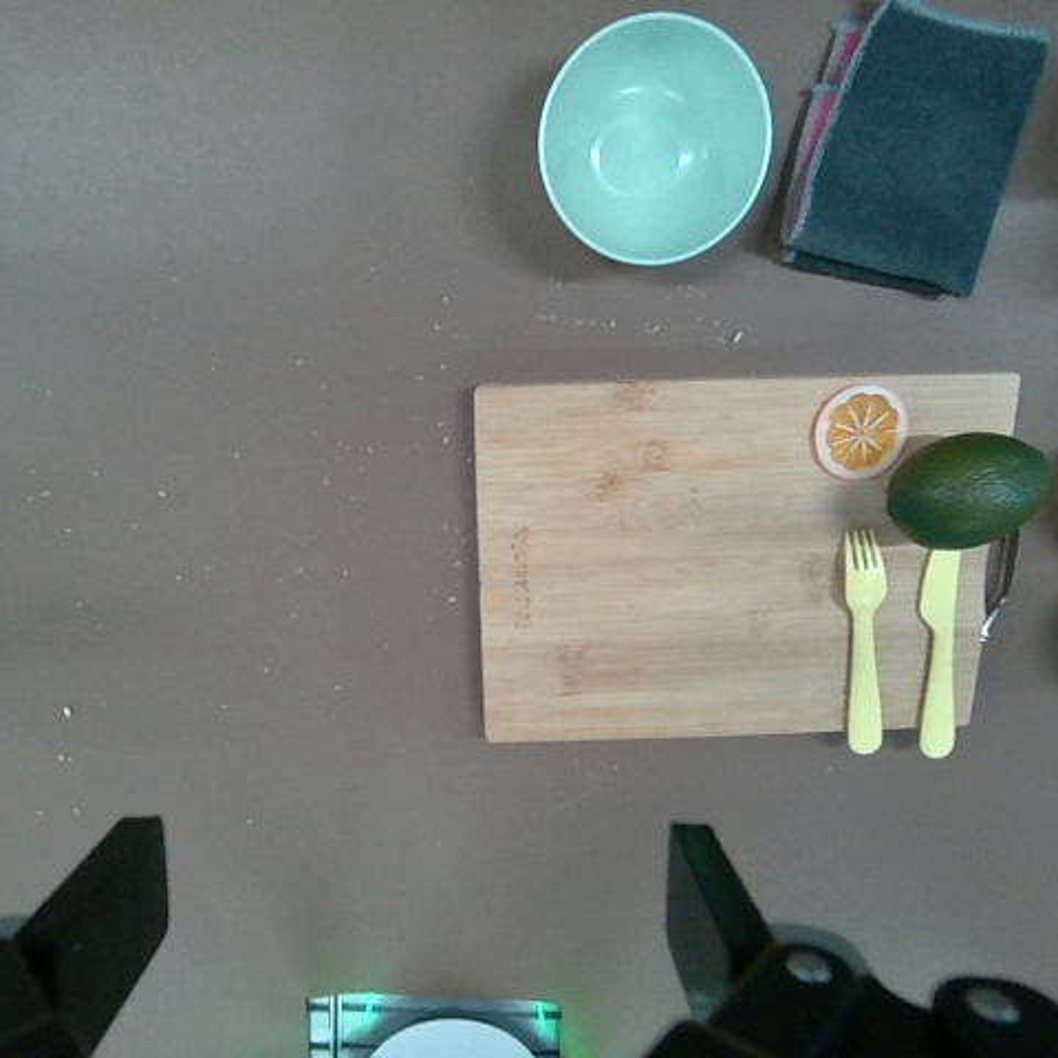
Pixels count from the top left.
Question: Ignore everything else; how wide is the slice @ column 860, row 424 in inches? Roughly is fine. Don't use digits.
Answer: Two inches.

